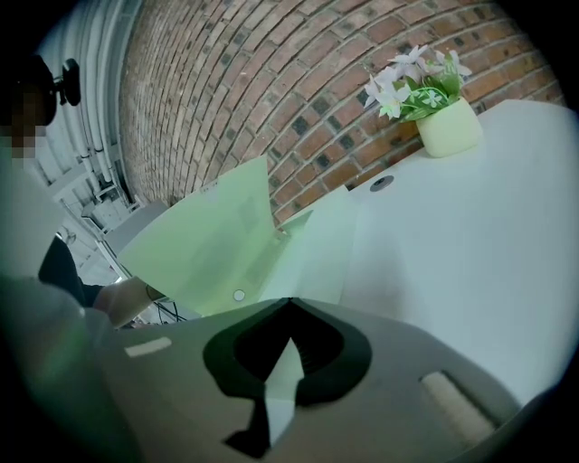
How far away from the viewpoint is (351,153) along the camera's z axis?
0.32m

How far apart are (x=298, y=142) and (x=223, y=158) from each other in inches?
12.25

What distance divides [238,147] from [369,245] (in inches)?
19.71

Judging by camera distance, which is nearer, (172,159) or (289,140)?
(289,140)

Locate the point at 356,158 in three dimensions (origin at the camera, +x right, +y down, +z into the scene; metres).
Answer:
(0.185, -0.197, 0.328)

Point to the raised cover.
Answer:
(209,243)

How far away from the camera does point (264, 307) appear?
0.09 metres

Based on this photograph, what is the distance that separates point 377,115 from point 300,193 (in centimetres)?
32.4

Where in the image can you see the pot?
(442, 122)

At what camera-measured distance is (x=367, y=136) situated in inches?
11.05

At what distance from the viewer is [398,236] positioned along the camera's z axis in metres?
0.14

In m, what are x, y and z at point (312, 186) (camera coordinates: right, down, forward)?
(0.076, -0.143, 0.430)

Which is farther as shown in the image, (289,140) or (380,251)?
(289,140)

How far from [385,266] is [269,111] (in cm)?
46.2

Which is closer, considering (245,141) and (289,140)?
(289,140)

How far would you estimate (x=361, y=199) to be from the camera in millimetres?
283

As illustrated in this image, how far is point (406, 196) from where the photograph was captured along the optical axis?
0.18 metres

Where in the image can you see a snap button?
[238,296]

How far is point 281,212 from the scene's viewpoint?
546mm

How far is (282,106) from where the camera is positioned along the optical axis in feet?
0.99
